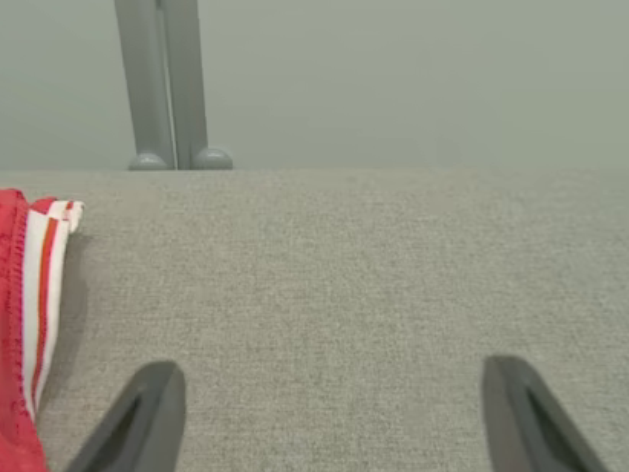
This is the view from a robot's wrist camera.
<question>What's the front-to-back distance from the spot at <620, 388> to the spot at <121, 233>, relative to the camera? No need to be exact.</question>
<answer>I'd say 8 centimetres.</answer>
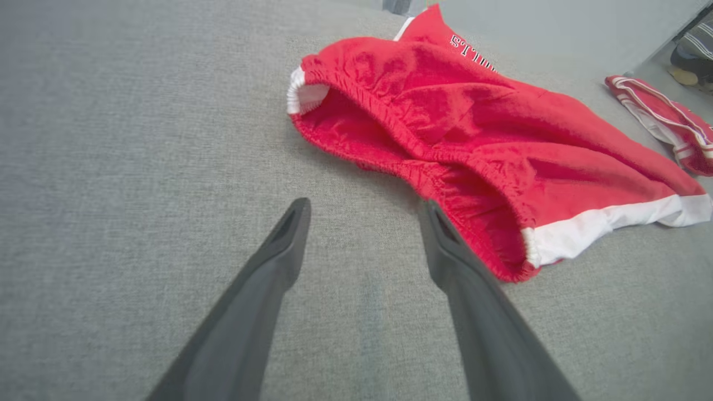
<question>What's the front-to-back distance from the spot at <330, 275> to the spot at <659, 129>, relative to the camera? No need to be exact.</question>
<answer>I'd say 20 centimetres.</answer>
